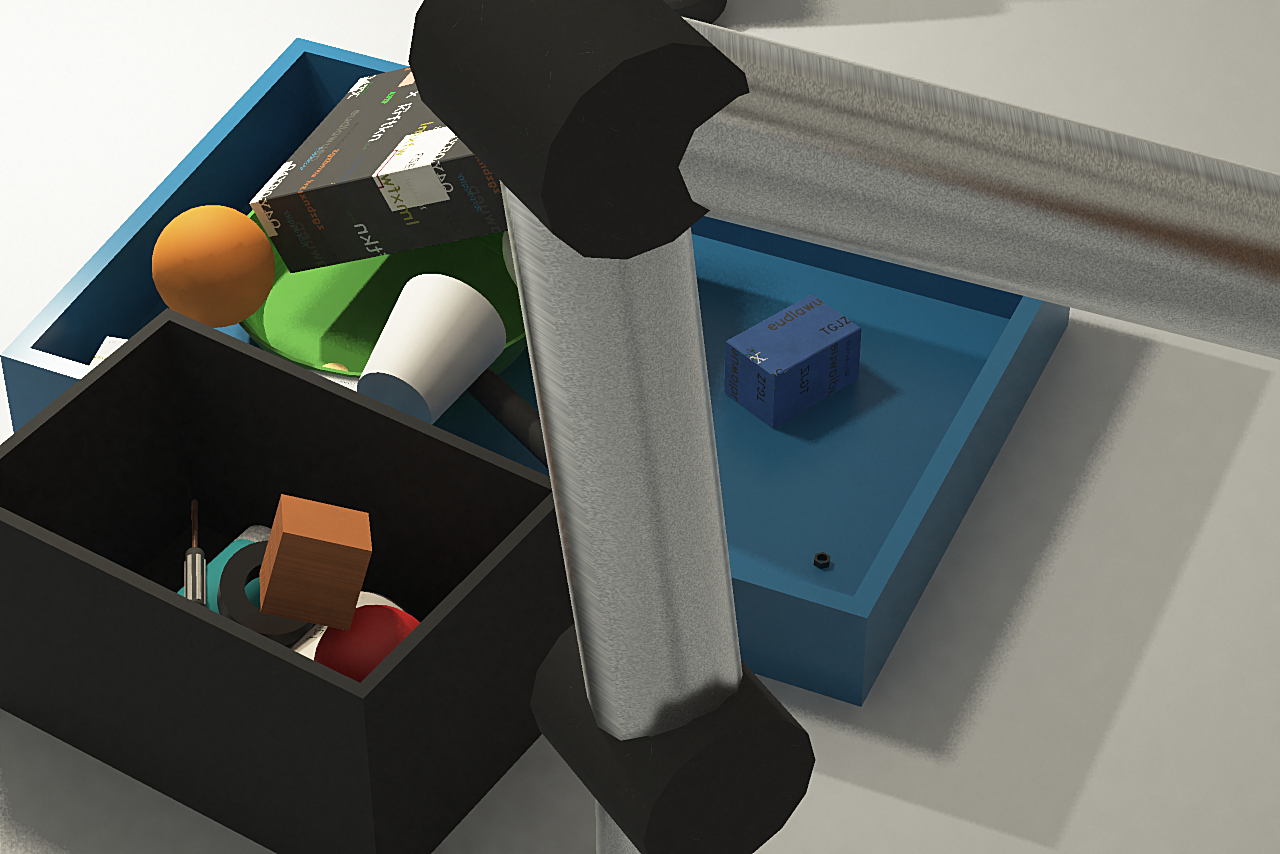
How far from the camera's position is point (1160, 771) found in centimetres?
187.0

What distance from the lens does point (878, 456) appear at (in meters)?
2.079

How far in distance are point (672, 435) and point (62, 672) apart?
56.1 cm

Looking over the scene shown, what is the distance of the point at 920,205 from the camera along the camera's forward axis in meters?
1.324

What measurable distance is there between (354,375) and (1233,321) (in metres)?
0.836

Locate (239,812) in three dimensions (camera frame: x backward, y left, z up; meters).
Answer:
(-1.820, 0.231, -0.222)

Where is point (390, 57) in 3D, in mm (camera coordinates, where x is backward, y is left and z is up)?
(-2434, 192, 285)

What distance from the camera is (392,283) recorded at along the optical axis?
7.254 feet

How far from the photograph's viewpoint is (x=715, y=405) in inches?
83.37

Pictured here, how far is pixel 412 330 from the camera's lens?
2.006 meters

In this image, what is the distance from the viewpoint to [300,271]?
84.81 inches

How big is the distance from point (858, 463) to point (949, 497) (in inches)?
4.20

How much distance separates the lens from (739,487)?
205.6 cm

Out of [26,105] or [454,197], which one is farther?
[26,105]

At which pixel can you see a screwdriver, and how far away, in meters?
(195, 565), 1.915 meters

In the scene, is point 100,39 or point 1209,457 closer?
point 1209,457

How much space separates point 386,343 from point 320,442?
0.124 m

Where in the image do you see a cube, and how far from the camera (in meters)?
(315, 562), 1.753 meters

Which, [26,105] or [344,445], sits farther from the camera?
[26,105]
